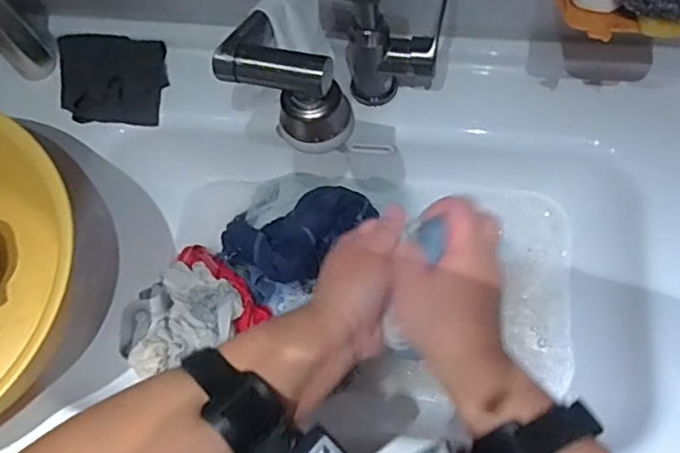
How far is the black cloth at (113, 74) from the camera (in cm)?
65.5
